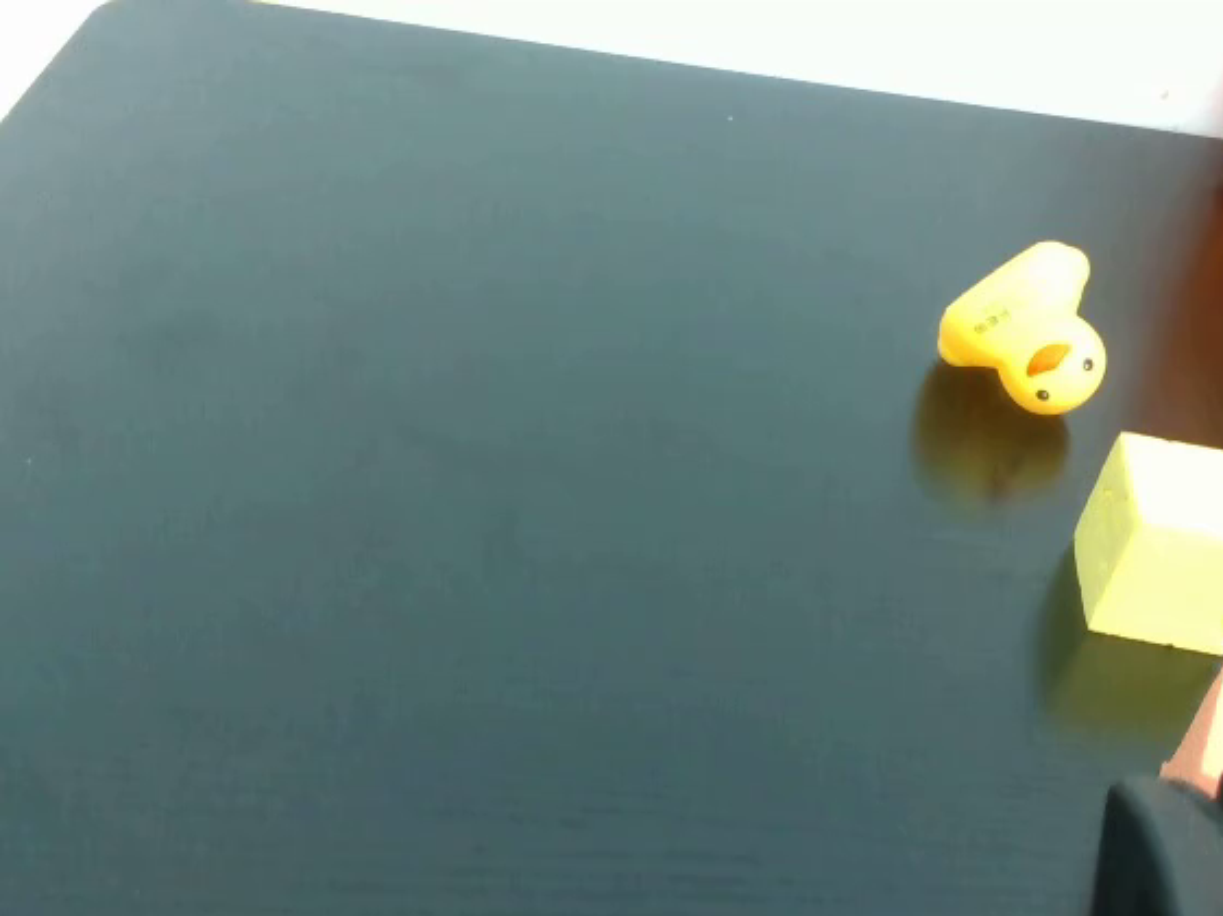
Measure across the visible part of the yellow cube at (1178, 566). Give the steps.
True size ≈ 5.0 cm
Opposite edges: (1164, 642), (1201, 447)
Size in the image = √((1201 - 1164)² + (642 - 447)²) = 198 px
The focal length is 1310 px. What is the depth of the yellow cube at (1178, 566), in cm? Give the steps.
Distance from the camera = focal length × true size / size in the image = 1310 × 5.0 / 198 = 33.1 cm
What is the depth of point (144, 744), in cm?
26.3
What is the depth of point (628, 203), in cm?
47.3
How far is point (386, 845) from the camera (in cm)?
25.4
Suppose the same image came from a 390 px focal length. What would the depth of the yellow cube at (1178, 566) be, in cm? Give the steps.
Distance from the camera = focal length × true size / size in the image = 390 × 5.0 / 198 = 9.8 cm
